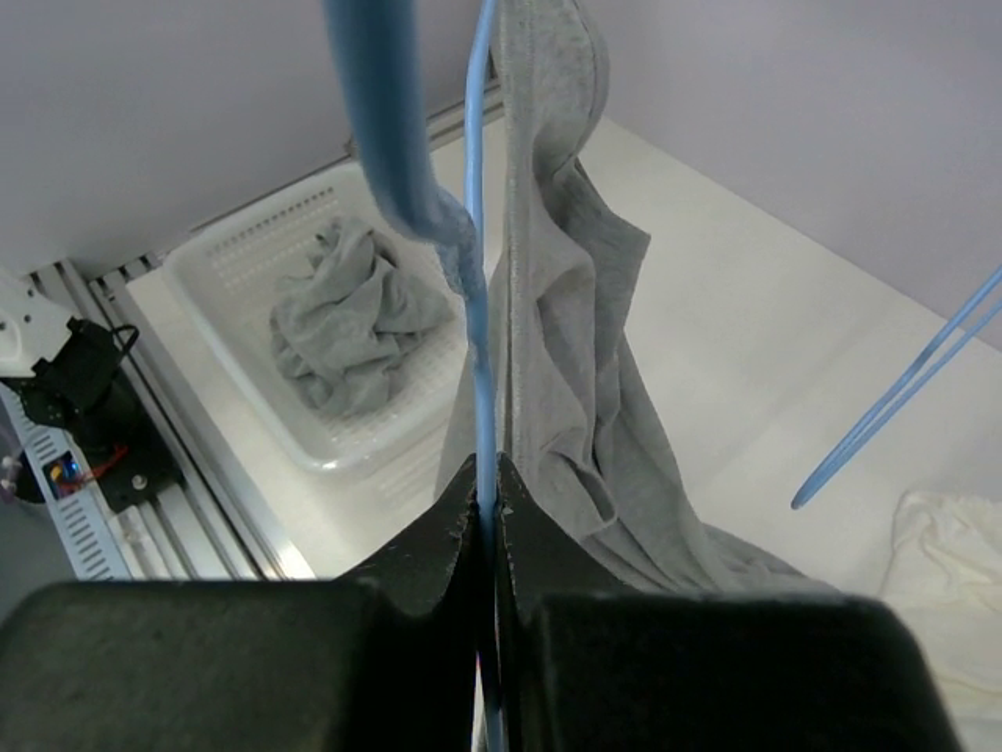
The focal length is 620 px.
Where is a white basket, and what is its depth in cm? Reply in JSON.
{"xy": [224, 273], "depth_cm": 69.2}
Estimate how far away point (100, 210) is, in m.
0.783
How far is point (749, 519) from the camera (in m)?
0.568
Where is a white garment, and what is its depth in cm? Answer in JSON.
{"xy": [944, 572], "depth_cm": 51.1}
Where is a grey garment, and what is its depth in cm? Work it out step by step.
Location: (349, 320)
Endpoints: (294, 387), (398, 266)
Apparent span = √((398 − 294)² + (387 − 266)²) = 160 px
Real span ≈ 16.6 cm
Distance from the camera = focal length × real span / apparent span = 620 × 16.6 / 160 = 64.3 cm
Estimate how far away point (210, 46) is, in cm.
74.1
